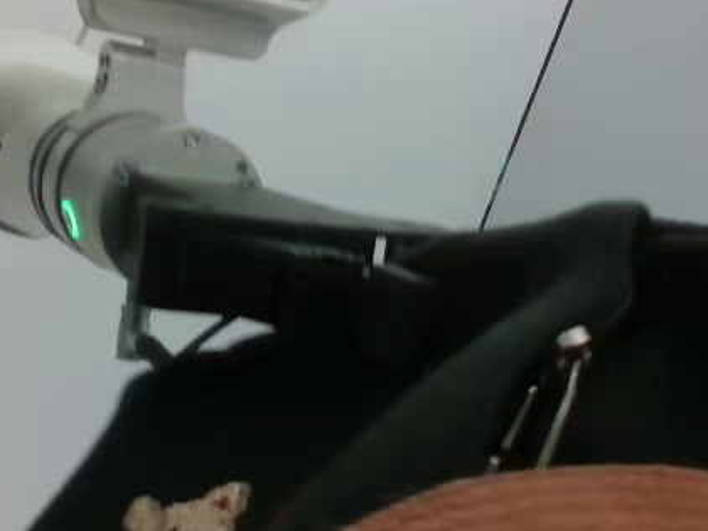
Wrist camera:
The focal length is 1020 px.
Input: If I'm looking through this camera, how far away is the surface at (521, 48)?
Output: Depth: 1028 millimetres.
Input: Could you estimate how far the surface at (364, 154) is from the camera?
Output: Looks like 937 millimetres.
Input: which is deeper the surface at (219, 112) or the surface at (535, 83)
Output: The surface at (535, 83) is deeper.
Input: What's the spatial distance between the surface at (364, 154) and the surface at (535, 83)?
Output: I'd say 224 millimetres.
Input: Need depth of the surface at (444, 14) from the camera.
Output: Close to 982 millimetres.
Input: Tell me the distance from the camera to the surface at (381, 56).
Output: I'd estimate 946 millimetres.
